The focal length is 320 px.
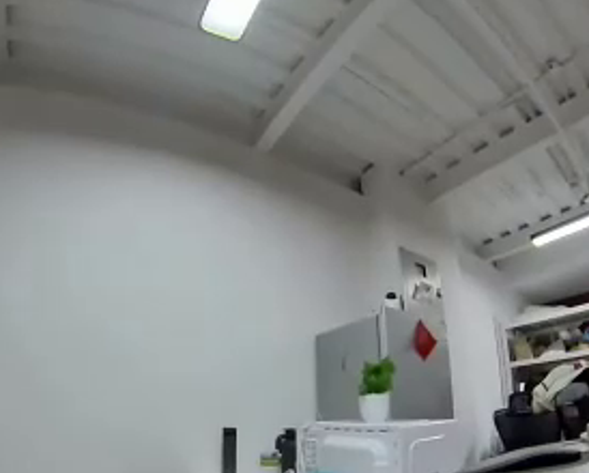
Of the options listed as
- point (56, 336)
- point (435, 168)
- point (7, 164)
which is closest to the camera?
point (56, 336)

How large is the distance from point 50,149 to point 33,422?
4.172 feet

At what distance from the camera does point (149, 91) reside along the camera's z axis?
1.881m

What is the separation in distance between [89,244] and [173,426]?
0.893 meters

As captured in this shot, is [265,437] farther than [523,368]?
No

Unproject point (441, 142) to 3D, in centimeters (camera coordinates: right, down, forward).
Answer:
(106.0, -71.7, 239.3)

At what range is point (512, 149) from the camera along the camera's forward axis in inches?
85.74

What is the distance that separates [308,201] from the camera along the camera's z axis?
2.211 m

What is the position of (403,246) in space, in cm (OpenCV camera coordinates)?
(75.3, 4.8, 227.9)

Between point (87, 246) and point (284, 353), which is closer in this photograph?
point (87, 246)

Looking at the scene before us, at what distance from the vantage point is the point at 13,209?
117.5cm

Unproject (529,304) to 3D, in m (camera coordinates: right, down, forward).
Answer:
(3.245, 0.720, 3.973)

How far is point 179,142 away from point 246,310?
1.033 meters

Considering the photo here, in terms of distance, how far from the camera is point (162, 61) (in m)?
1.731

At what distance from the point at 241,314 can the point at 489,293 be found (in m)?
2.981

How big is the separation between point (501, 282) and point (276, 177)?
122.79 inches

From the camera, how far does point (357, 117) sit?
221.7 cm

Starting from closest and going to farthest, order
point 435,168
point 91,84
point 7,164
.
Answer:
1. point 7,164
2. point 91,84
3. point 435,168

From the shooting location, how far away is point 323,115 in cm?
219.8

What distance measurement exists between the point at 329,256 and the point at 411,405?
1063 mm

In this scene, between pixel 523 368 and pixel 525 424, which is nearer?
pixel 525 424

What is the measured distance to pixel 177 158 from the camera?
1783mm

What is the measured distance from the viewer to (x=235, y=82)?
192.7 centimetres
